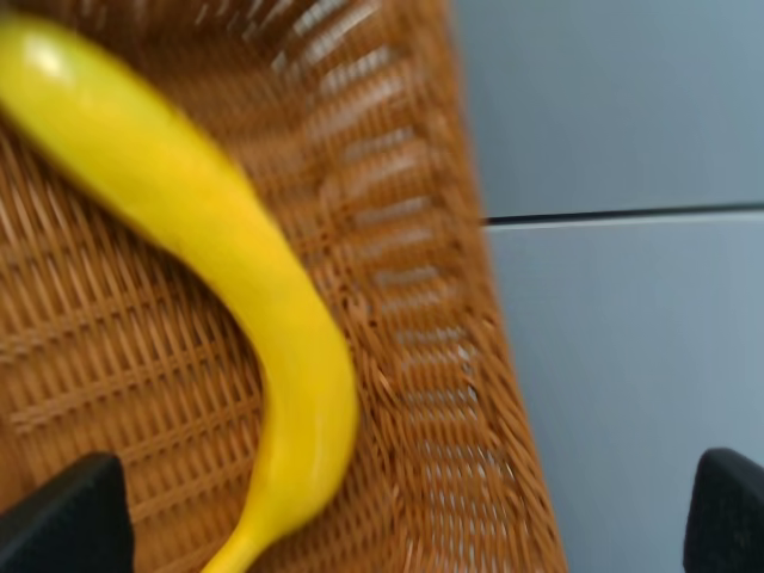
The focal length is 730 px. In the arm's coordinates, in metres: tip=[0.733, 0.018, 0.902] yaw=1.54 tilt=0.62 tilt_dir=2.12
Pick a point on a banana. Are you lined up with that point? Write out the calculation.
Banana: at (240, 264)
Spot straight below the gripper: (142, 344)
Gap right in the picture ≈ 0.026 m
Gap up in the picture ≈ 0.028 m
Picture right, in the arm's axes = (cos(yaw), sin(yaw)) = (cos(1.54), sin(1.54)) = (0.031, 1.000)
Picture up, in the arm's axes = (-sin(yaw), cos(yaw)) = (-1.000, 0.031)
Move = gap right × picture right + gap up × picture up = 0.026 × (0.031, 1.000) + 0.028 × (-1.000, 0.031) = (-0.027, 0.027) m
New position = tip + move = (0.733, 0.018) + (-0.027, 0.027) = (0.706, 0.045) m
Length of the move = √((-0.027)² + 0.027²) = 0.038 m
Lined up (within 0.02 m)? 0.038 ≥ 0.02, so no
